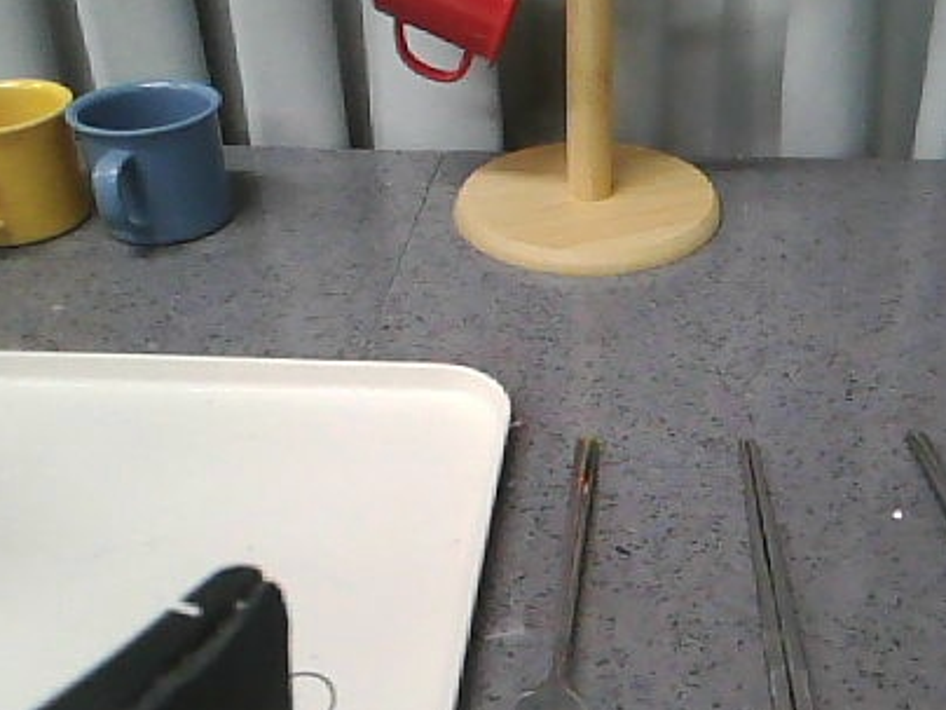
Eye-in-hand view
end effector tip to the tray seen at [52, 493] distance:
15.1 inches.
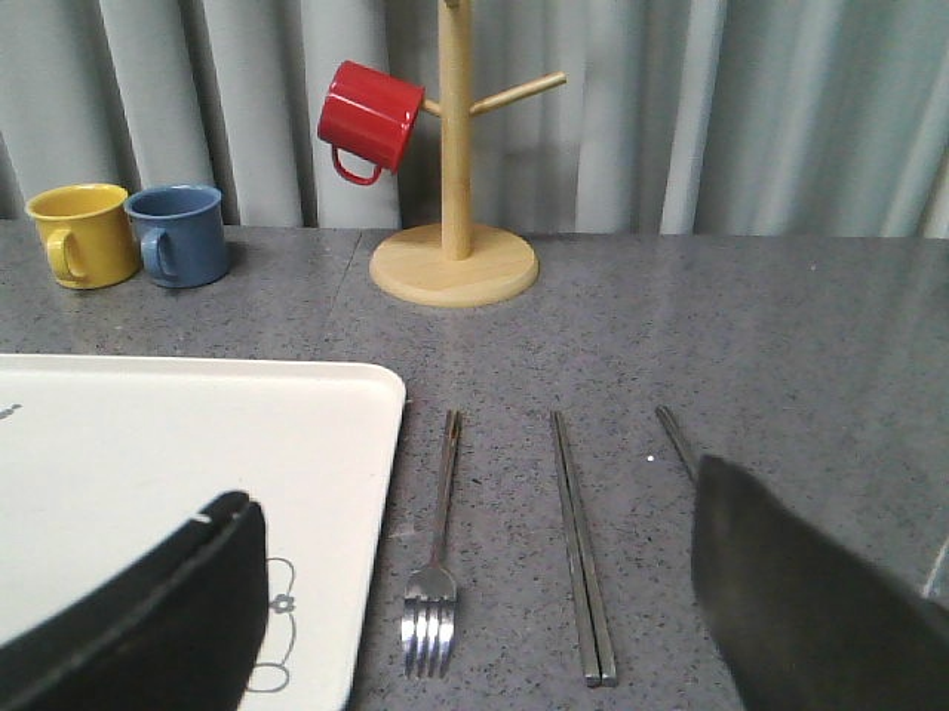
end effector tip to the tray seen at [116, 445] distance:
15.1 inches.
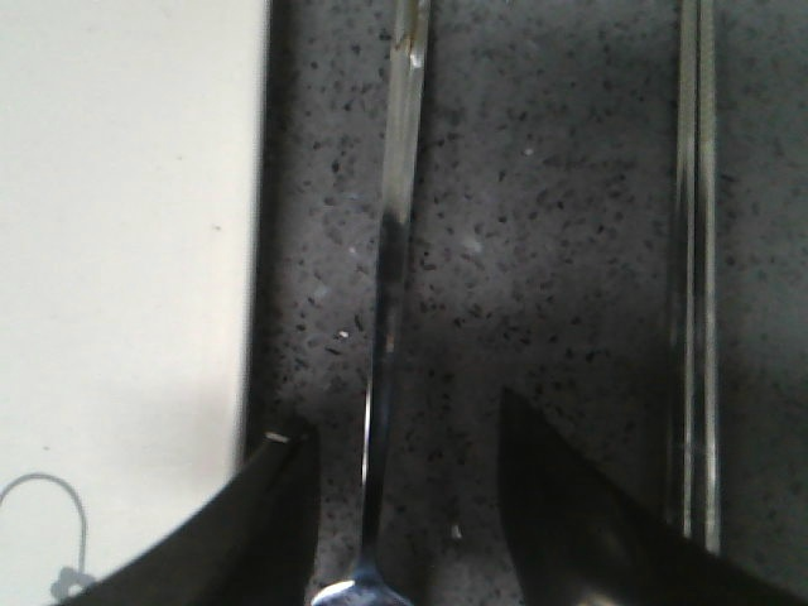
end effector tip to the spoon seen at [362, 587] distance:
2.0 inches.
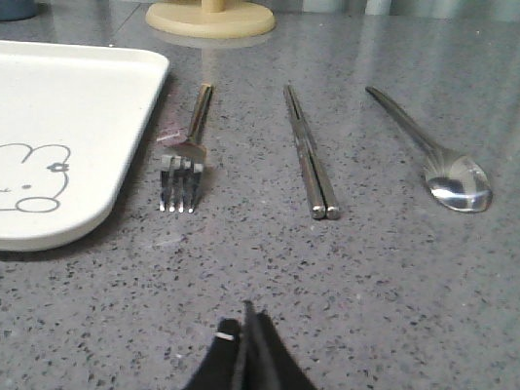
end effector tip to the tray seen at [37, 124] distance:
10.0 inches.
